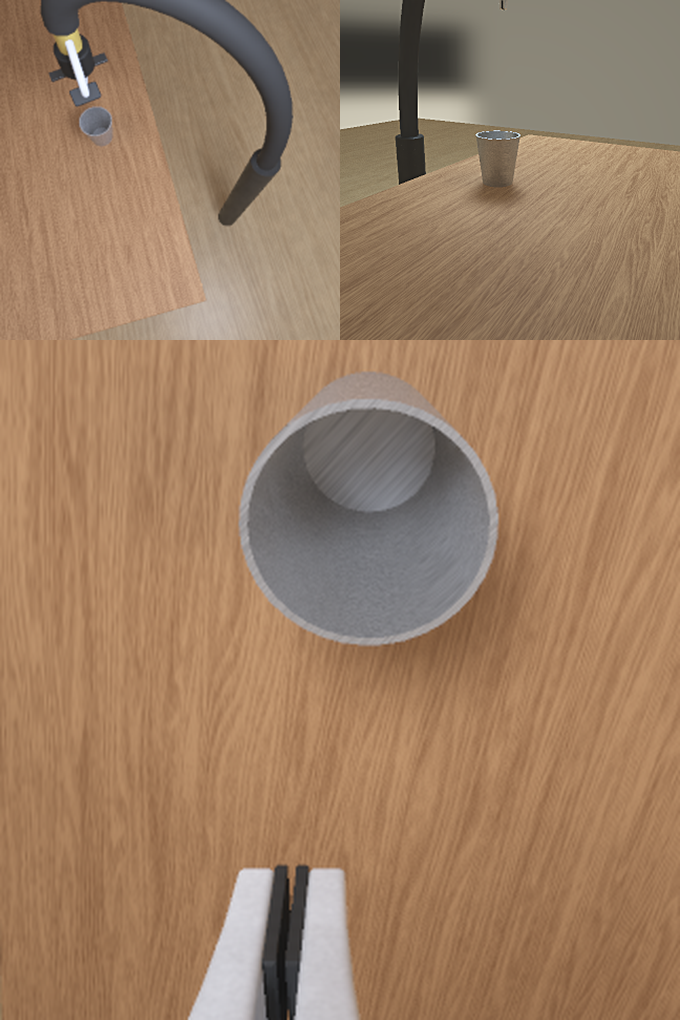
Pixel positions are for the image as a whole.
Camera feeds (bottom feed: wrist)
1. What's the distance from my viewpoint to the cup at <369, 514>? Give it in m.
0.446 metres.
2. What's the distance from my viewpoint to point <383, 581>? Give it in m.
0.399 metres.
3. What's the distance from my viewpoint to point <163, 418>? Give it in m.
0.434 metres.
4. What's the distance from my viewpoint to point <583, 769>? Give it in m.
0.520 metres.
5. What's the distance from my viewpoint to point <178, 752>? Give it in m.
0.521 metres.
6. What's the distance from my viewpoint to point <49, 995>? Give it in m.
0.616 metres.
